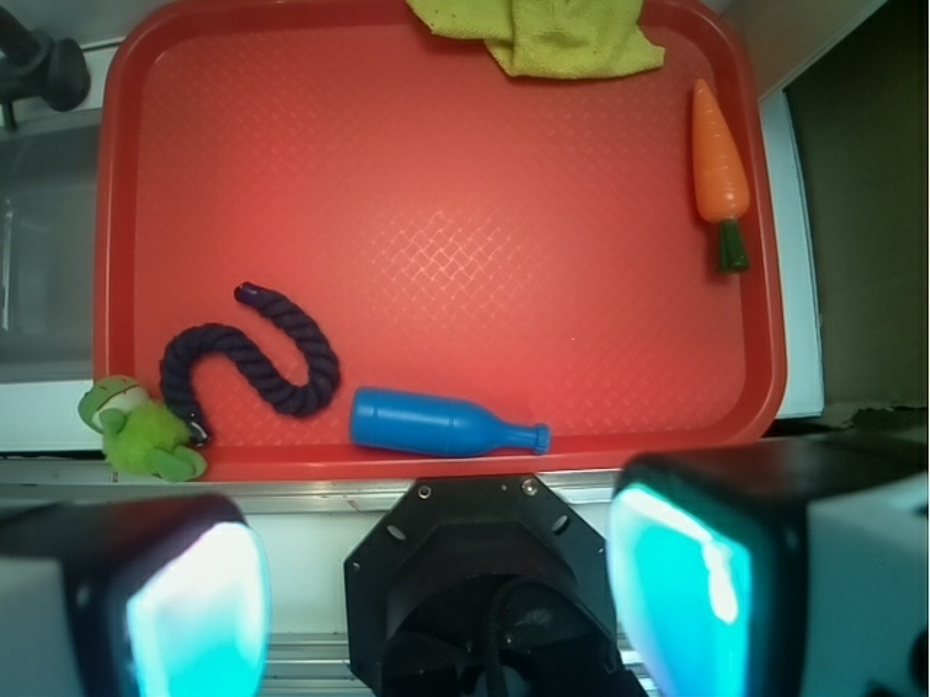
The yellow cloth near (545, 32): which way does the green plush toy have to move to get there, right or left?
Right.

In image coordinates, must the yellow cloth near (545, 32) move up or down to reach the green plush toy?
Down.

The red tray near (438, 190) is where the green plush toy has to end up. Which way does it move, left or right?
Right.

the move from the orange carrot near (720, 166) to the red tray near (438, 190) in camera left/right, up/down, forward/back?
Left by 16 centimeters / down by 1 centimeter / forward by 1 centimeter.

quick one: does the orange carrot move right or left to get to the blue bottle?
Left.

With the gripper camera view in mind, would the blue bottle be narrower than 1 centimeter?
No.

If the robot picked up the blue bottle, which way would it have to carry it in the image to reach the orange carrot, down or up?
Up.

